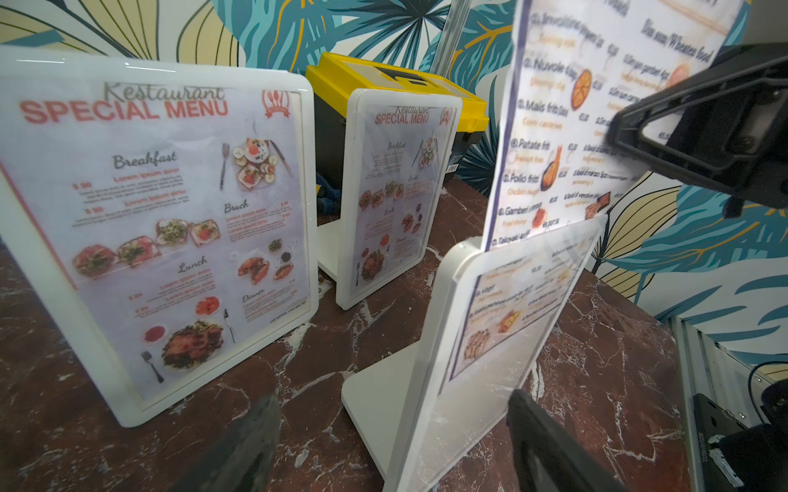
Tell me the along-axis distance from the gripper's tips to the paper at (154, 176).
9.4 centimeters in the pointing direction.

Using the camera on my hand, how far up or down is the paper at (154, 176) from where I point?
Moving 5.0 centimeters up aligns it.

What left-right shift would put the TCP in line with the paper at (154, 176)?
Close to 13.6 centimeters left.

